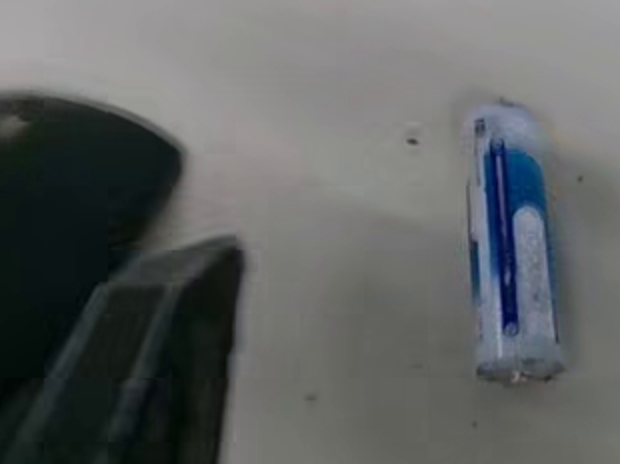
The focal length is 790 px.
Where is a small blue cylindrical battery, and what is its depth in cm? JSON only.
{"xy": [511, 239], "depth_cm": 12.4}
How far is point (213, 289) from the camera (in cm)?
8.6
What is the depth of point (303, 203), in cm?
13.7
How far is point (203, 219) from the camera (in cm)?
13.6
